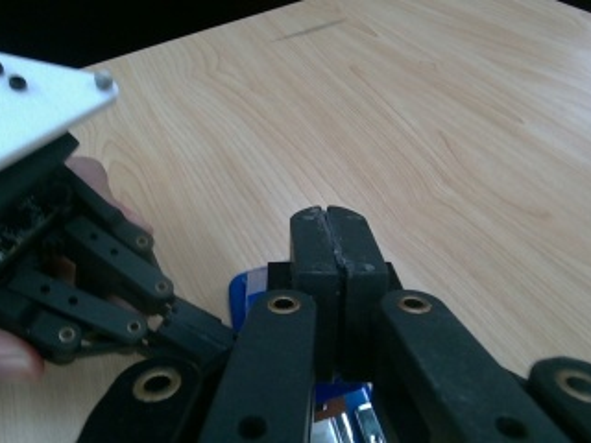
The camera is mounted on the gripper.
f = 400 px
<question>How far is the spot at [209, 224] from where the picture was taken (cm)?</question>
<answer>25.6 cm</answer>
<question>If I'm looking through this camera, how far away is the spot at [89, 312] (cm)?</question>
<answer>16.7 cm</answer>
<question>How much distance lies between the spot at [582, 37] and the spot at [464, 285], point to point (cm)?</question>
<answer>30.3 cm</answer>
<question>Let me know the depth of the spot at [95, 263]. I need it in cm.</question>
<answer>18.5 cm</answer>
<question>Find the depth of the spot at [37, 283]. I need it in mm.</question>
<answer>163 mm</answer>
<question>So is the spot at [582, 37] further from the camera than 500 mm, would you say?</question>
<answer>no</answer>
